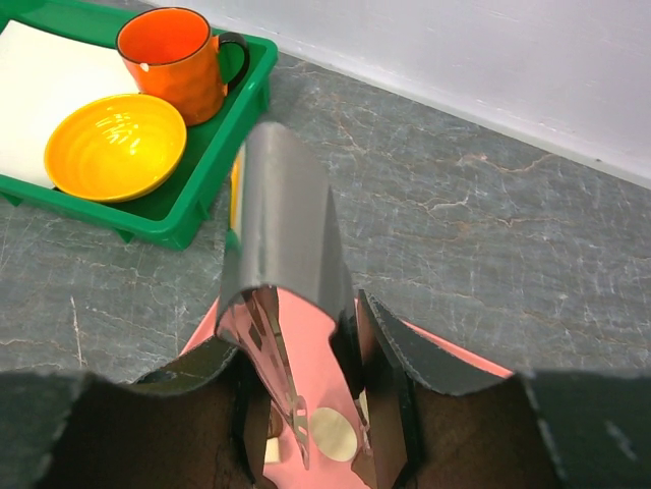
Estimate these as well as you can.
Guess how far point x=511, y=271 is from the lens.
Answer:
35.8 centimeters
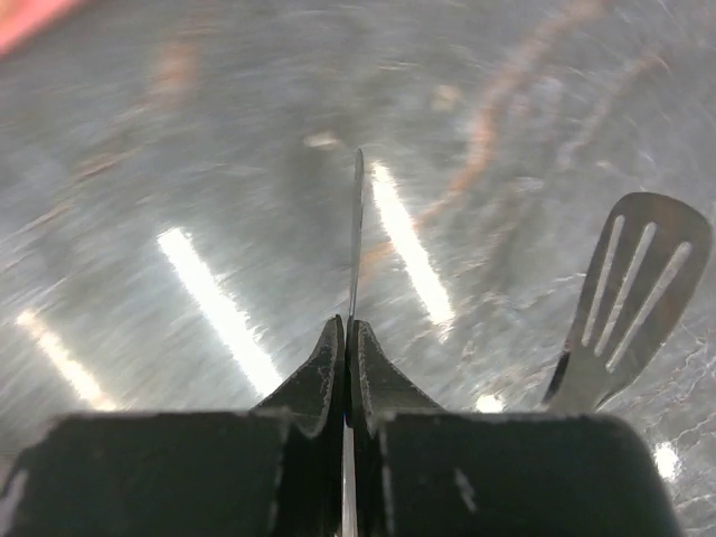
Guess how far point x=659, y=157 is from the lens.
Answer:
17.2 centimeters
